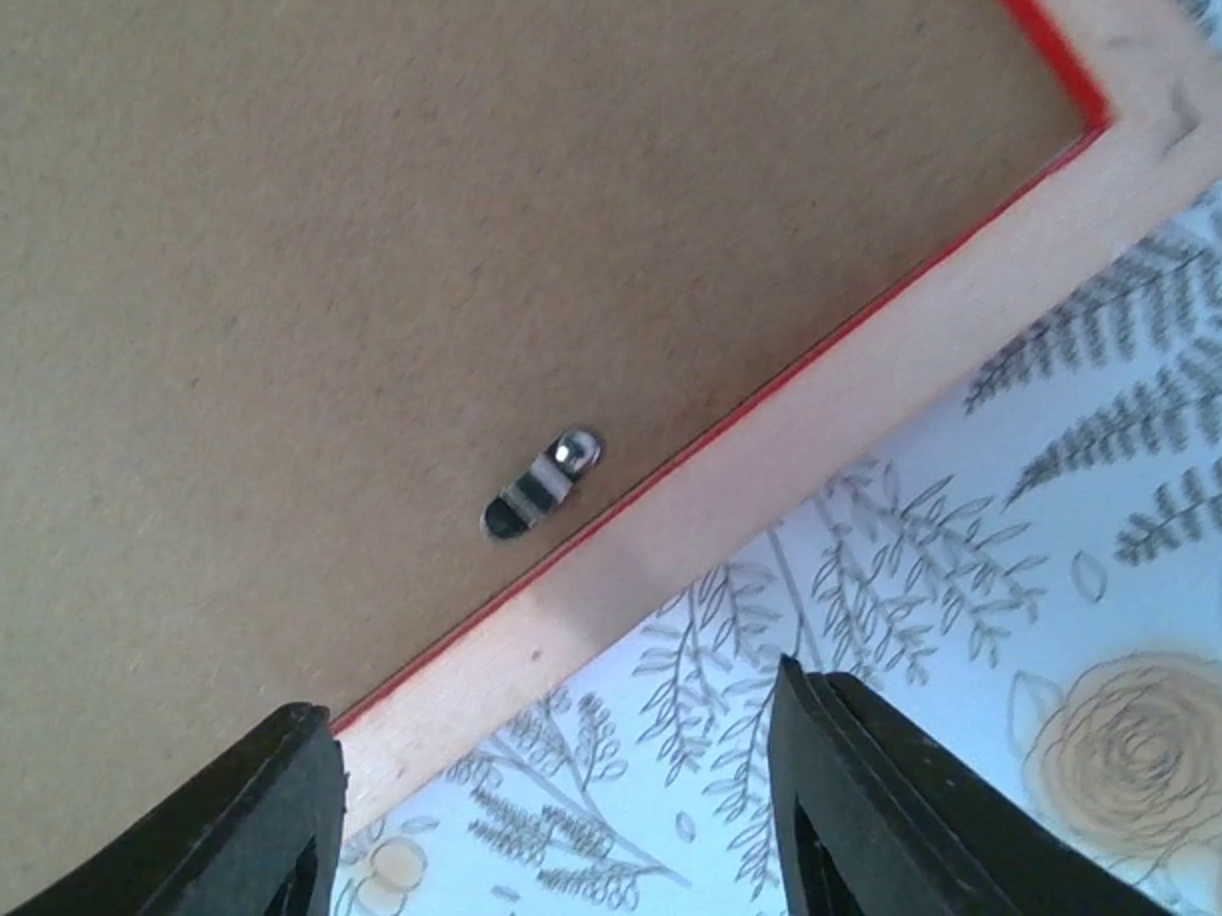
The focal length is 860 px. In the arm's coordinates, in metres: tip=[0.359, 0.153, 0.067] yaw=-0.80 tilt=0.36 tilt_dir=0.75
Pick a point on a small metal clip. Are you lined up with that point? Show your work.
Small metal clip: at (535, 495)
Where the gripper would land: (555, 629)
Error right in the picture ≈ -0.002 m
Error up in the picture ≈ 0.022 m
Picture right, in the arm's axes = (cos(yaw), sin(yaw)) = (cos(-0.80), sin(-0.80)) = (0.697, -0.717)
Picture up, in the arm's axes = (-sin(yaw), cos(yaw)) = (0.717, 0.697)
Move = error right · picture right + error up · picture up = -0.002 · (0.697, -0.717) + 0.022 · (0.717, 0.697) = (0.014, 0.017) m
Target = tip + move = (0.359, 0.153) + (0.014, 0.017) = (0.373, 0.170) m
Distance to move = √(0.014² + 0.017²) = 0.022 m
Lined up (within 0.02 m)? 0.022 ≥ 0.02, so no
